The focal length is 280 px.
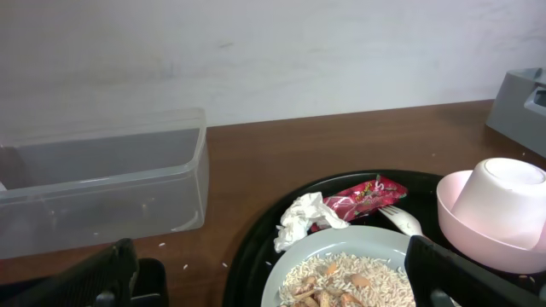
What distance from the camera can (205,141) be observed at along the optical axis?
347mm

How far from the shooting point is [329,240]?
285mm

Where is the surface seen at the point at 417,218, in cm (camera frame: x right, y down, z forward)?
(17.2, 7.7, 32.8)

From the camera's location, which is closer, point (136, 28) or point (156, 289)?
point (156, 289)

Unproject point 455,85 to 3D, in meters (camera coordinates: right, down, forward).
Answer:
(0.420, -0.158, 0.633)

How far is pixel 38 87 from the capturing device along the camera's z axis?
1.761ft

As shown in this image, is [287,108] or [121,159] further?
[287,108]

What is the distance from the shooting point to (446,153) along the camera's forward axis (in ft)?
1.50

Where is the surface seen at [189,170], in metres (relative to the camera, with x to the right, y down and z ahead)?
(-0.087, 0.017, 0.287)

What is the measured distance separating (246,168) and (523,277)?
0.35 m

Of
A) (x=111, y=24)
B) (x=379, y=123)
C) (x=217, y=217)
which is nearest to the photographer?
(x=217, y=217)

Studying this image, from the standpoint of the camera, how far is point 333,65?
1.899ft

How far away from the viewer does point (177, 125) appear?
42.8 cm

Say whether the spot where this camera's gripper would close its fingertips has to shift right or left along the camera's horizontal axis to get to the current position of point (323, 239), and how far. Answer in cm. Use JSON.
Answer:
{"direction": "right", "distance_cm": 5.2}

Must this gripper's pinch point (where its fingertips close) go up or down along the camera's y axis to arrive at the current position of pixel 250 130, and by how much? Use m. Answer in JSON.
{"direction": "up", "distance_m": 0.085}

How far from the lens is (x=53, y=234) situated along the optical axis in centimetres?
30.4

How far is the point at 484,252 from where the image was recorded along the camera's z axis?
0.25 m

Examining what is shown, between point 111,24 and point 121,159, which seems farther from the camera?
point 111,24

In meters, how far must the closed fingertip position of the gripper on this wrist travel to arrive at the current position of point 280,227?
0.22

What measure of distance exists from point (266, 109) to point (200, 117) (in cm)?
22.6

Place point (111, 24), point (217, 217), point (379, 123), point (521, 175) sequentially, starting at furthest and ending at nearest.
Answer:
point (379, 123)
point (111, 24)
point (217, 217)
point (521, 175)

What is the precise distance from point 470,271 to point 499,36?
73.1 cm

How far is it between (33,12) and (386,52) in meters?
0.66

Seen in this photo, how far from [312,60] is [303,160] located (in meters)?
0.23

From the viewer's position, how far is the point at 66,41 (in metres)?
0.50

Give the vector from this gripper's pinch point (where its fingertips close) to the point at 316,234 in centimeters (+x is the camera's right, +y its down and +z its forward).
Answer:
(4.6, 5.0, 19.1)

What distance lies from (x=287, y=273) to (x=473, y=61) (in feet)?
2.09
